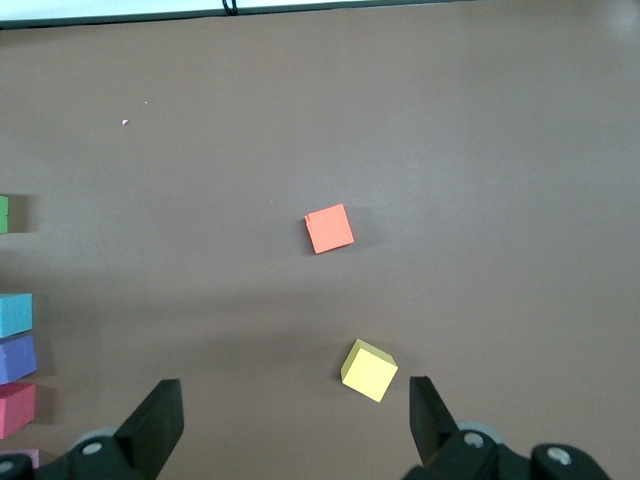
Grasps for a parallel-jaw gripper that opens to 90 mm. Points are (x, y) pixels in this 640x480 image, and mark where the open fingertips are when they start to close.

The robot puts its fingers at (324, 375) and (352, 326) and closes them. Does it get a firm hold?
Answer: No

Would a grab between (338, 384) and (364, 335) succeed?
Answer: Yes

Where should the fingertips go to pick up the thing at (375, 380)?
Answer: [[347, 388], [378, 342]]

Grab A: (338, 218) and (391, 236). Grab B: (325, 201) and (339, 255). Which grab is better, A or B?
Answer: B

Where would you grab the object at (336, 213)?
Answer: [[304, 236], [353, 221]]

